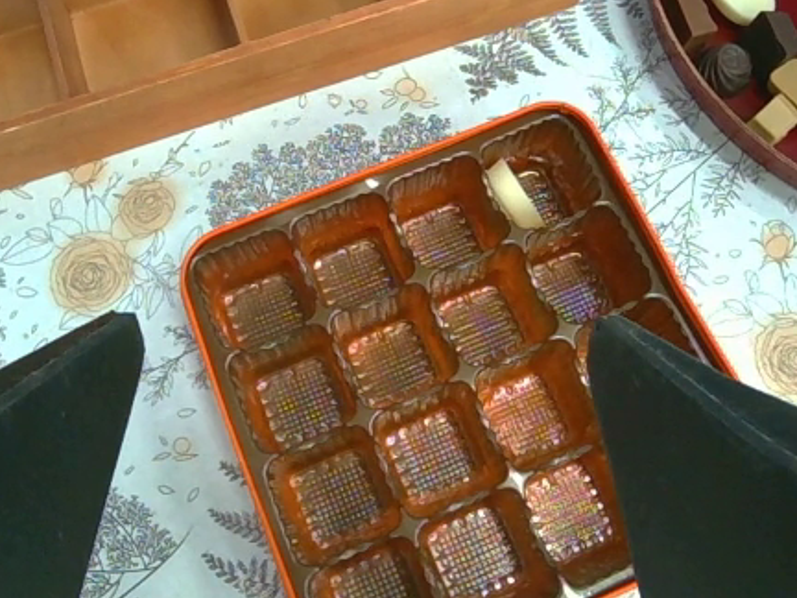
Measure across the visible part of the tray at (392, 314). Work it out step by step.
Physical span ~ 18.2 cm
Edges: (249, 481), (695, 309)
Apparent span = sqrt((695 - 249)**2 + (481 - 309)**2) = 478 px
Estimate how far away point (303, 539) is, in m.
0.322
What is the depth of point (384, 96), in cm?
40.2
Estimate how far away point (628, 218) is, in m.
0.325
